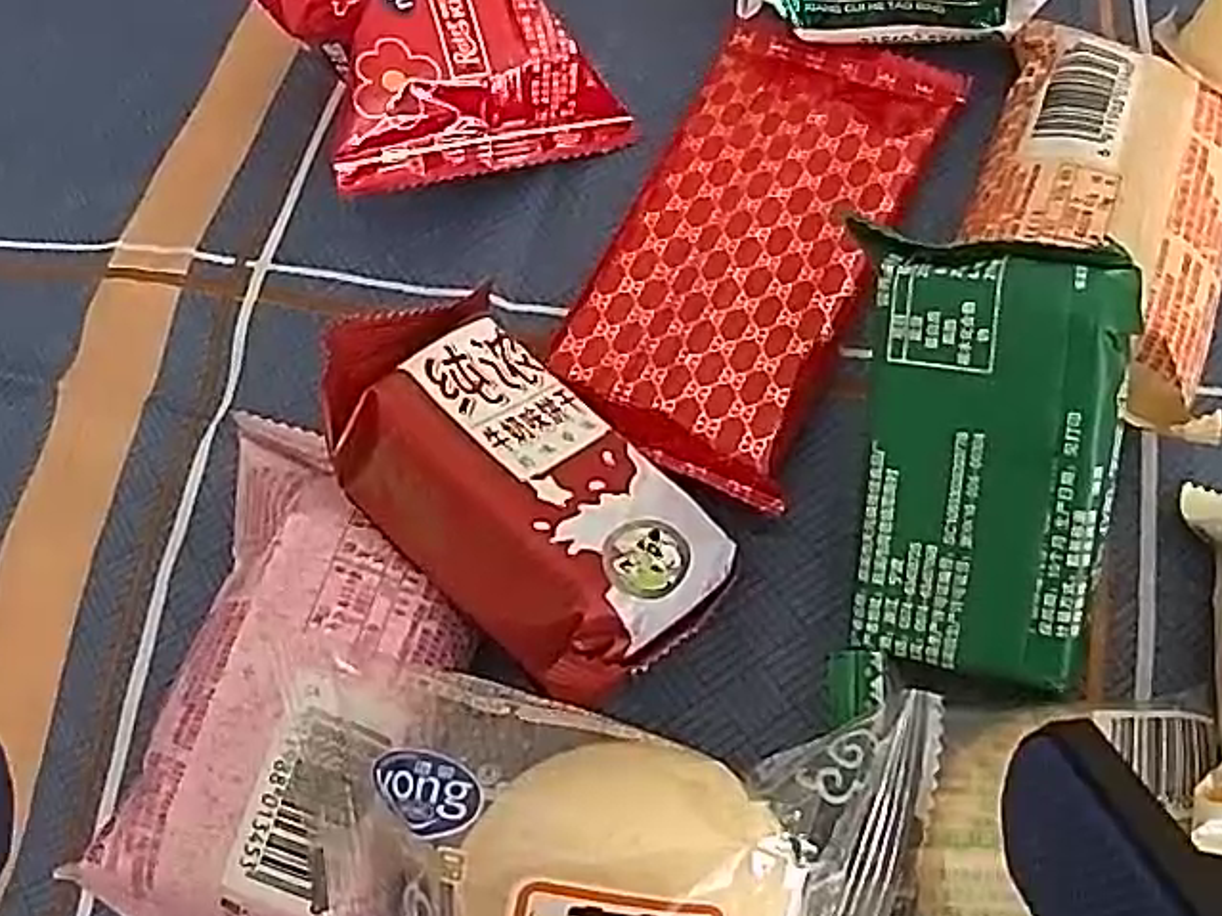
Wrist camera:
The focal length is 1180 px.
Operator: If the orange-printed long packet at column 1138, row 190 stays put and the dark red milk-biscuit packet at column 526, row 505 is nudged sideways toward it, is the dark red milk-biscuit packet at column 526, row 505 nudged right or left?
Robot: right
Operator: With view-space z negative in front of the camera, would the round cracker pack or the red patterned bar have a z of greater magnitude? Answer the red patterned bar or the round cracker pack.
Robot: the red patterned bar
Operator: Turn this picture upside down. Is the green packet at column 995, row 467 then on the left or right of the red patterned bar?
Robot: left
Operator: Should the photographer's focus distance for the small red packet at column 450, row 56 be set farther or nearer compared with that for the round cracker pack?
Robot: farther
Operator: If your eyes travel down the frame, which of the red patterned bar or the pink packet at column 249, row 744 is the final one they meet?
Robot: the pink packet
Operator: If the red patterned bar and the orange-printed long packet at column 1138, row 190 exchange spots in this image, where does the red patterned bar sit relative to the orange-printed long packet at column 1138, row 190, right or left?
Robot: right
